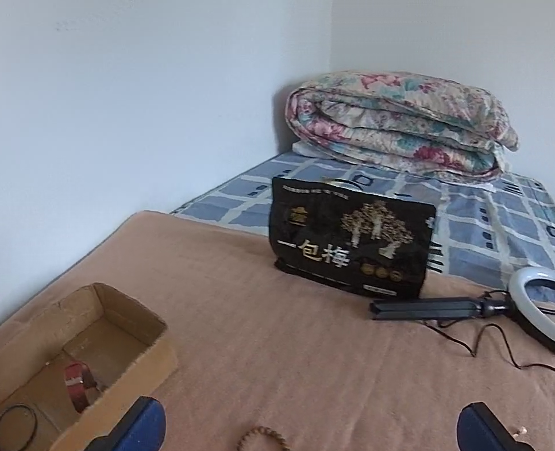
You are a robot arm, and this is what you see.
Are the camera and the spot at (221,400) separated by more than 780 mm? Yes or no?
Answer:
no
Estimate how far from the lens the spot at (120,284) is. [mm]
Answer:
529 mm
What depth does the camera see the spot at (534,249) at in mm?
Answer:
675 mm
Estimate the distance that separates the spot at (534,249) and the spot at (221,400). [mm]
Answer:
759 mm
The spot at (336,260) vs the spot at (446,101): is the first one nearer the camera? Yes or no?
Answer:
yes
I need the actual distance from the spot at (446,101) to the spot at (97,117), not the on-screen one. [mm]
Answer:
902 mm
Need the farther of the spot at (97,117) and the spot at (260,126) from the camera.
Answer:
the spot at (260,126)
